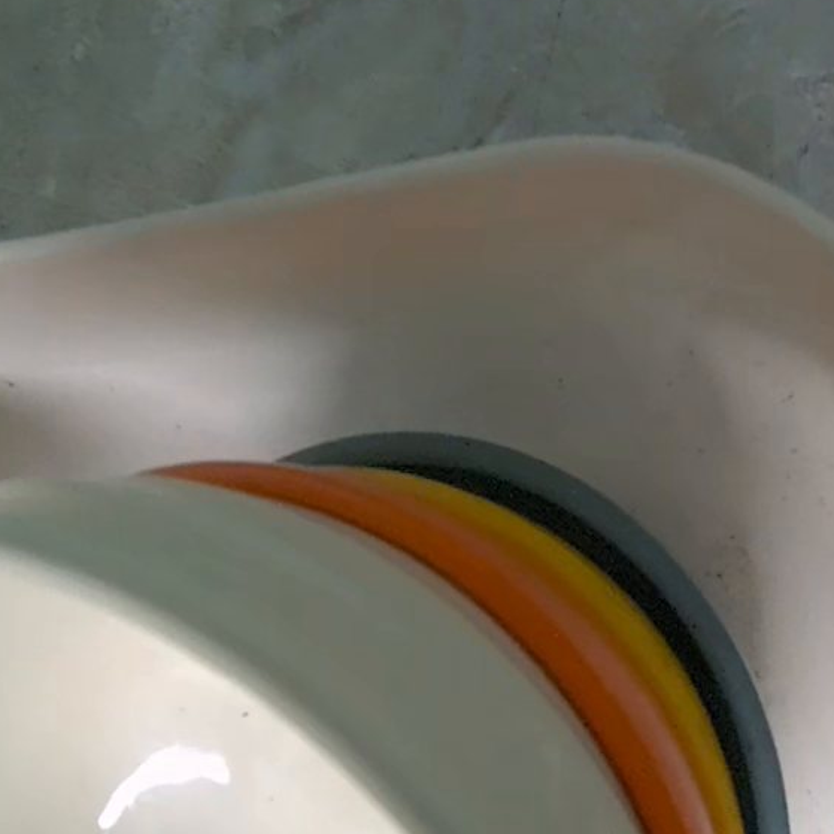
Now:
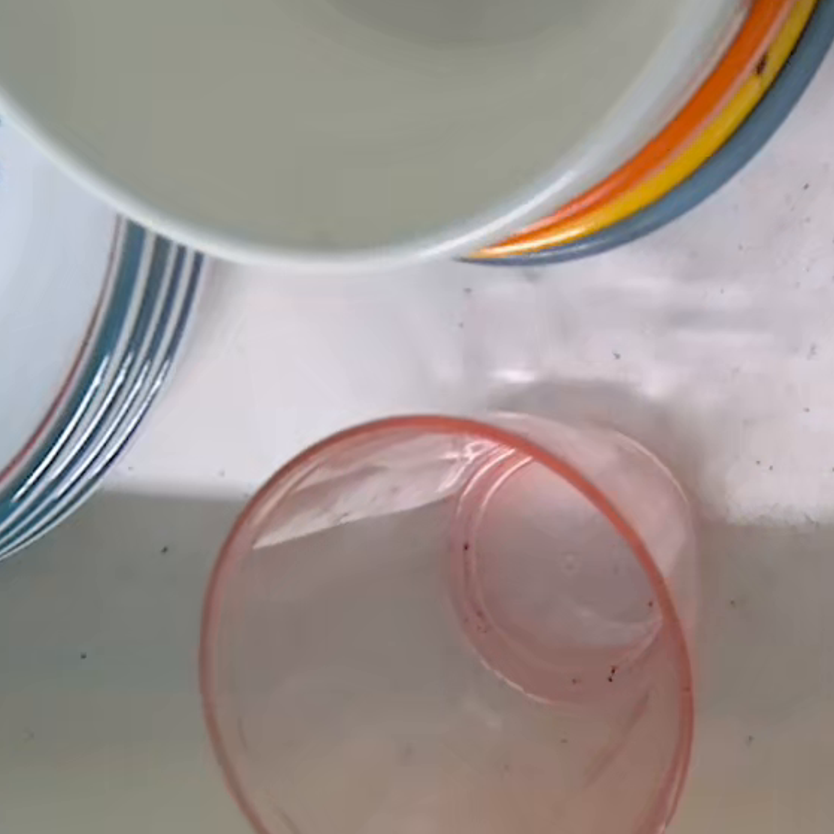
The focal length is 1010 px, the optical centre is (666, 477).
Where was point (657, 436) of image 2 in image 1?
out of view
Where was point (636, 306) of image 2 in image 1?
out of view
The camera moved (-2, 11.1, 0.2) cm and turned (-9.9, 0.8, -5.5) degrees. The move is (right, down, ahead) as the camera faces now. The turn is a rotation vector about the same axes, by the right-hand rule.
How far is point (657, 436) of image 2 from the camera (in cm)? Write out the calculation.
Same point in image 1: out of view, so can't triangulate
Depth by eye ≈ 21.0 cm
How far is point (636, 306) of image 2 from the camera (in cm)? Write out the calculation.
Same point in image 1: out of view, so can't triangulate
Depth by eye ≈ 20.7 cm
